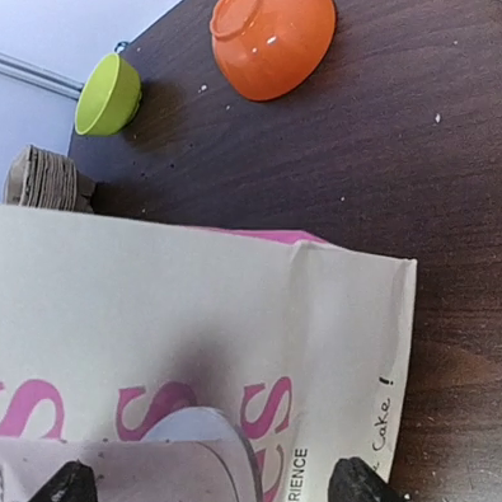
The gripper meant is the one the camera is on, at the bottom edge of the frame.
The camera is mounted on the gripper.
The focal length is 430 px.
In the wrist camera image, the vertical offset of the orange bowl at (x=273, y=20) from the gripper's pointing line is 13.2cm up.
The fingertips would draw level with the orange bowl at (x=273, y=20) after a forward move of 26.5cm.
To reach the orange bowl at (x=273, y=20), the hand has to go right.
